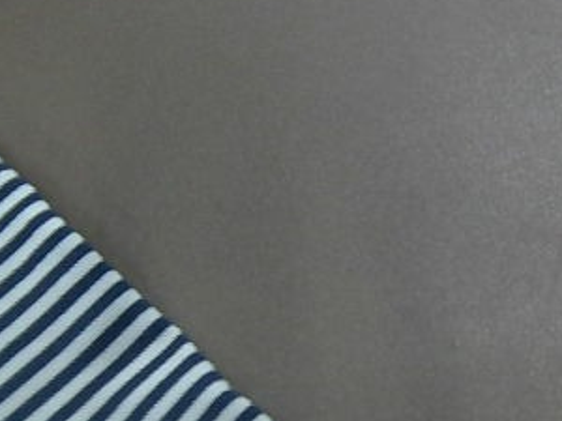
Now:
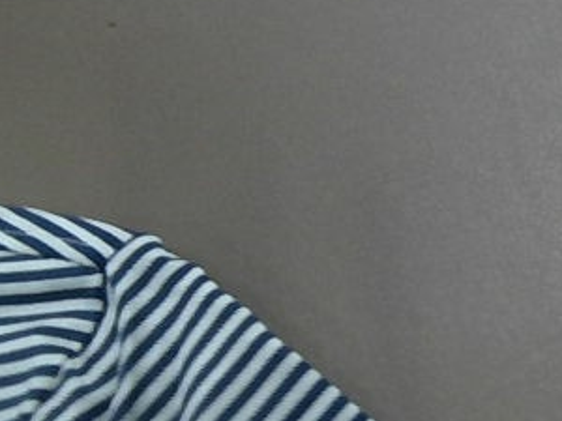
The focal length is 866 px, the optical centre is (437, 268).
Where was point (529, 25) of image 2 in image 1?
out of view
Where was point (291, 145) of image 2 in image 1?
[109, 19]
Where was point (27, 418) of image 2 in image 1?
out of view
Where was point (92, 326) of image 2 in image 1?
out of view
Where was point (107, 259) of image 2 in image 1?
out of view
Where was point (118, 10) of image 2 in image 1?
out of view
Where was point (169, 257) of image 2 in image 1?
out of view
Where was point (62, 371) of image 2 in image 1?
out of view
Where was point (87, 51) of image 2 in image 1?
out of view
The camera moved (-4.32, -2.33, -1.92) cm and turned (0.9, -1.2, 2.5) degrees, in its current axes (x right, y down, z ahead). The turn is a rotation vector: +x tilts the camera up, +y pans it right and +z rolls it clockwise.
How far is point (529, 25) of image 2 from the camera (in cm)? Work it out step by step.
Match in image 1: out of view, so can't triangulate
Estimated depth ≈ 26.8 cm
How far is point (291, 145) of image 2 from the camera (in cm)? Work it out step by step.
Match in image 1: (109, 19)
Lens distortion: small
With the camera's turn undone = (109, 19) rotated by (-0.9, 1.2, -2.5) degrees = (121, 49)
Shift in x = 121 - 291 = -170 px
Pixels from centre = 121 - 437 = -316 px
Depth = (focal length · move right - pixels from centre · move ahead) / shift = (866 · (-4.32) - (-316) · (-1.92)) / (-170) = (-3741.12 - 606.72) / (-170) = -4347.84 / (-170) = 25.6 cm
